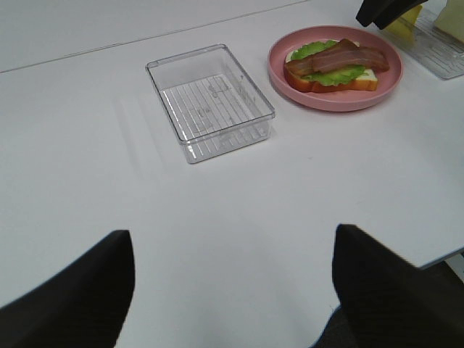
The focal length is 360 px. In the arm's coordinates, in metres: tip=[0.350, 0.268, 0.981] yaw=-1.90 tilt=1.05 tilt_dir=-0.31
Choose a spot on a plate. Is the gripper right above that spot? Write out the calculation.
Plate: at (341, 101)
Where the gripper would land: below the picture
Error right in the picture ≈ 0.159 m
Error up in the picture ≈ 0.336 m
Picture right, in the arm's axes = (cos(yaw), sin(yaw)) = (cos(-1.90), sin(-1.90)) = (-0.323, -0.946)
Picture up, in the arm's axes = (-sin(yaw), cos(yaw)) = (0.946, -0.323)
Move = error right × picture right + error up × picture up = 0.159 × (-0.323, -0.946) + 0.336 × (0.946, -0.323) = (0.266, -0.259) m
New position = tip + move = (0.350, 0.268) + (0.266, -0.259) = (0.616, 0.009) m
Distance to move = √(0.266² + (-0.259)²) = 0.371 m
Lined up (within 0.02 m)? 0.371 ≥ 0.02, so no
